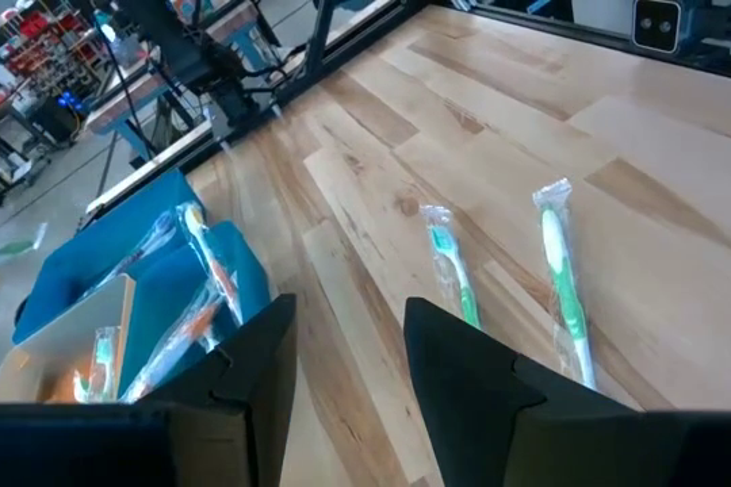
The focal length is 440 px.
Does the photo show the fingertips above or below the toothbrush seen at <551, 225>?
below
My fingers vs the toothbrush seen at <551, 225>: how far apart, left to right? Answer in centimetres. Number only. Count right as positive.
+16.3
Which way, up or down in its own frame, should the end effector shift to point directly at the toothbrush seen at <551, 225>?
down
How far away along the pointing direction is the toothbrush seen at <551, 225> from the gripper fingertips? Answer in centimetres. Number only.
21.2
